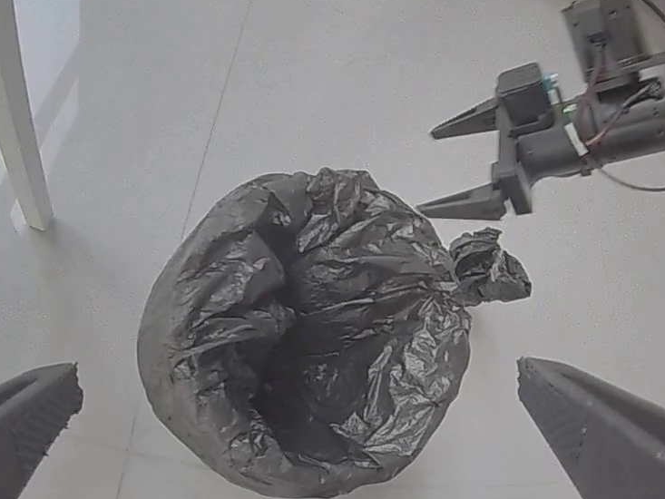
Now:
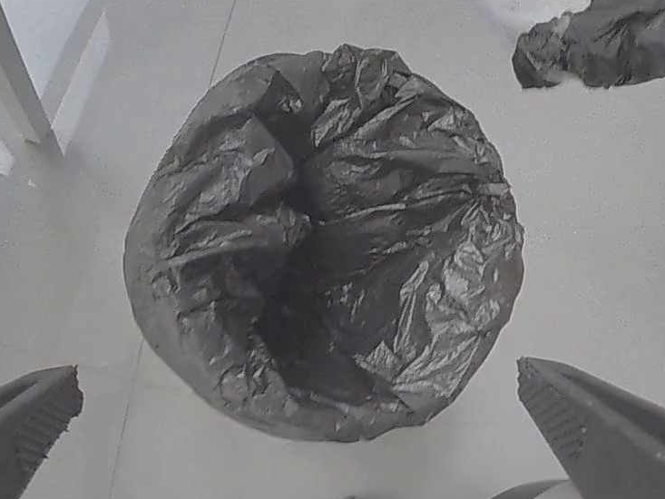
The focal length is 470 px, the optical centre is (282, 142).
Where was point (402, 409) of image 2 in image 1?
[373, 466]
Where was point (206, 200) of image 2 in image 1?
[216, 301]
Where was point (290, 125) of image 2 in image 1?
[280, 235]
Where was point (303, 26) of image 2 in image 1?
[280, 127]
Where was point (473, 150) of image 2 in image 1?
[428, 254]
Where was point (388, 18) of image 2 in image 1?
[353, 119]
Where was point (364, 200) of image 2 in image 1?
[338, 296]
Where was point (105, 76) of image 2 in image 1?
[103, 170]
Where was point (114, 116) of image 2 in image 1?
[111, 207]
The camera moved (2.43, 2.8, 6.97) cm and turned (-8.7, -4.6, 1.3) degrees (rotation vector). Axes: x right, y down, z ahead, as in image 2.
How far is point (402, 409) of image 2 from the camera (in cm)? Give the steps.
In image 1: (373, 466)
Lens distortion: too large to triangulate
Depth ≈ 22.7 cm
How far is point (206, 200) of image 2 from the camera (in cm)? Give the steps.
In image 1: (216, 301)
Lens distortion: small
Corrected for the turn = (216, 301) rotated by (8.7, 4.6, -1.3) degrees = (259, 225)
Disparity in x = 259 − 206 = 53 px
Pixels from centre = 259 − 282 = -23 px
Depth = (focal length × move right − pixels from centre × move ahead) / disparity = (470 × 2.43 − (-23) × 6.97) / 53 = (1142.1 − (-160.31)) / 53 = 1302.41 / 53 = 24.6 cm
